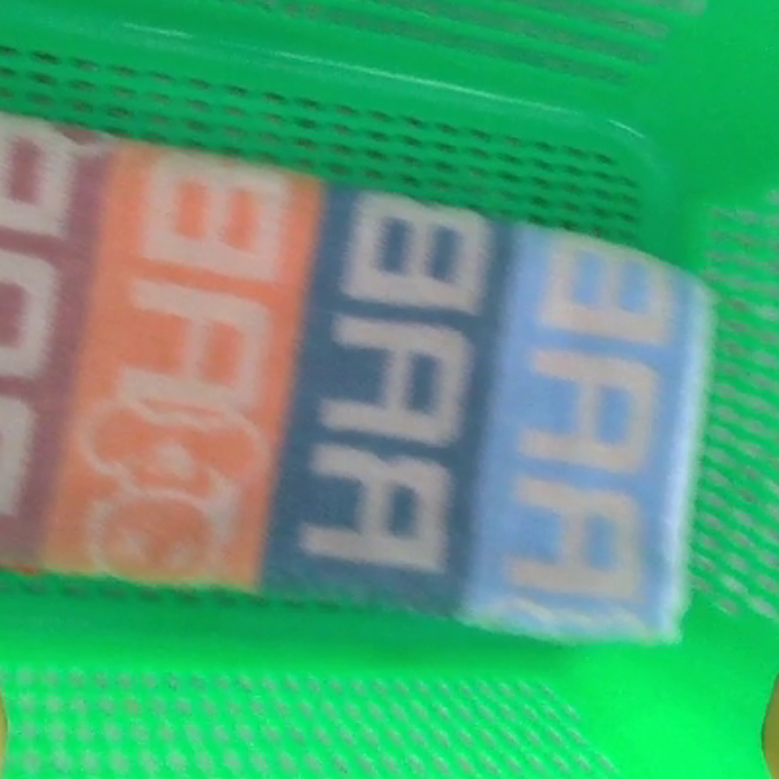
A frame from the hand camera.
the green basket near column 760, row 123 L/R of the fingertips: right
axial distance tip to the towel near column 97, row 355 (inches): 5.4
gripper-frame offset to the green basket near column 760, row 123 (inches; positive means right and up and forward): (4.6, 2.2, 7.1)
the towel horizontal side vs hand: left
